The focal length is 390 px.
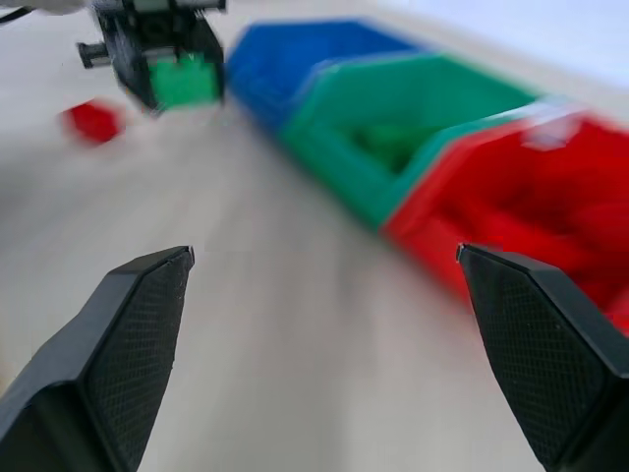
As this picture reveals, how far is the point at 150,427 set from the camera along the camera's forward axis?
0.073 meters

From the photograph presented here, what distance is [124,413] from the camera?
63mm

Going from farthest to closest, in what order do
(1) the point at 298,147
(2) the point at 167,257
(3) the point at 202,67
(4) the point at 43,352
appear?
(1) the point at 298,147 > (3) the point at 202,67 > (2) the point at 167,257 > (4) the point at 43,352

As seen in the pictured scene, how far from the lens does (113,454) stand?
6.0 cm

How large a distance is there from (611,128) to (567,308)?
0.263 metres

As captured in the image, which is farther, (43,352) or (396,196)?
(396,196)

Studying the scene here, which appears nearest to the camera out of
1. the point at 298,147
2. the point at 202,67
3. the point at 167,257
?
the point at 167,257

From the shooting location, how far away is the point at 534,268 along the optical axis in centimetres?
7.5

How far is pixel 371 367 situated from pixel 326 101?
19.2 cm

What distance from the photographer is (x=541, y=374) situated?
2.69 inches

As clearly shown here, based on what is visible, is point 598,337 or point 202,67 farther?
point 202,67

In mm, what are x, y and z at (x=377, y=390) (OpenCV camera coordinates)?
(33, 74, 184)

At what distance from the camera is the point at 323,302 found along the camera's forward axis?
222mm

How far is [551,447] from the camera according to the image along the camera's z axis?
0.215 ft

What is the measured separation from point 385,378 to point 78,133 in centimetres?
30.4

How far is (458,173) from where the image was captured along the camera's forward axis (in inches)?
8.69

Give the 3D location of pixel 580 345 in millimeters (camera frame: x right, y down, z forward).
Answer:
(42, 17, 60)

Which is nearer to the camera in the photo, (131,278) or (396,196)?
(131,278)

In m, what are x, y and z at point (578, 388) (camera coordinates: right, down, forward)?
(0.042, 0.024, 0.060)

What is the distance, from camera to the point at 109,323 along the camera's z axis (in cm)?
6.2

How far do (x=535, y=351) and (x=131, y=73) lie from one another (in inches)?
8.80

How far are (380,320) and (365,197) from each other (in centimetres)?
7.6
